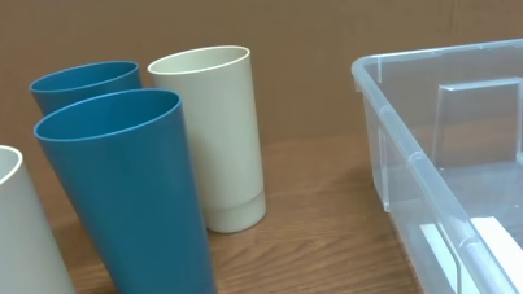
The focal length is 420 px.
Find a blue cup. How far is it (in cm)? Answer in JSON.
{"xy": [114, 143], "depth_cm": 23.3}
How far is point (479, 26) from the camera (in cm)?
55.9
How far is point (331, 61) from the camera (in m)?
0.572
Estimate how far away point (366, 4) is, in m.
0.537
